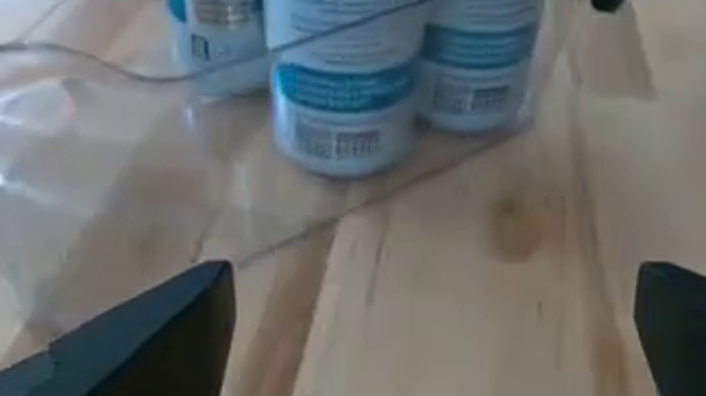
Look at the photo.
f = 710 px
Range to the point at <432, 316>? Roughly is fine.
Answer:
About 23 cm
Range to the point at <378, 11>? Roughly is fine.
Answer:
About 23 cm
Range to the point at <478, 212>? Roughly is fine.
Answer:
About 27 cm
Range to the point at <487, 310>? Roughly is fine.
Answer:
About 23 cm
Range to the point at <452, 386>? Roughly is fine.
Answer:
About 21 cm
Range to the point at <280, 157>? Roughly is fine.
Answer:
About 29 cm
